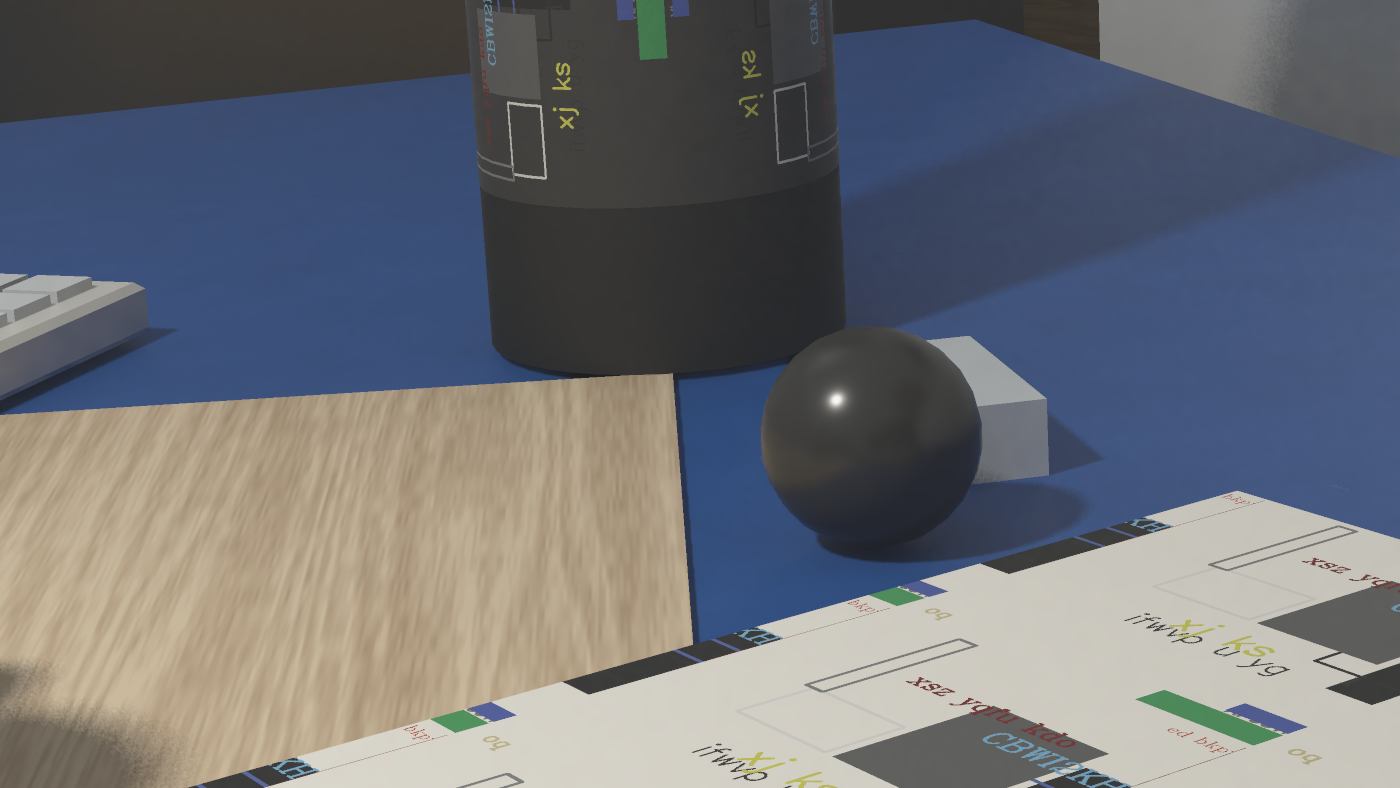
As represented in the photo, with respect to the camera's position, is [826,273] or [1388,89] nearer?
[826,273]

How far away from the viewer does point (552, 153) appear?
0.739 metres

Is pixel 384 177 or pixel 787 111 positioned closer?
pixel 787 111

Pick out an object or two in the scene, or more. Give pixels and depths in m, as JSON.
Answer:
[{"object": "ball", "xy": [871, 437], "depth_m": 0.592}]

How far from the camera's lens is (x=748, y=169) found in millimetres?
738

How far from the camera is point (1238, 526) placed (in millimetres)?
515

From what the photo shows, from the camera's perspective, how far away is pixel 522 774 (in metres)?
0.429

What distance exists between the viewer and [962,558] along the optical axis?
1.990 feet

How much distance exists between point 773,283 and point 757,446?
70 millimetres

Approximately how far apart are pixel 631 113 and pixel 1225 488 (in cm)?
17.3

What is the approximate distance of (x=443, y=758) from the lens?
17.20 inches

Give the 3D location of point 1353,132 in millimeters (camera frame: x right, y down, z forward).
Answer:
(225, -90, 1095)

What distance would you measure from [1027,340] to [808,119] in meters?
0.076

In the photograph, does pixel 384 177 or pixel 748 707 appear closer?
pixel 748 707

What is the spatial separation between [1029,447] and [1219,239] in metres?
0.223

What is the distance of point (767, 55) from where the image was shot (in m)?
0.735

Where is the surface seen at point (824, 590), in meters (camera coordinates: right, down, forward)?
(0.023, 0.037, 0.593)

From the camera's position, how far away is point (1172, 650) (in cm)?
46.1
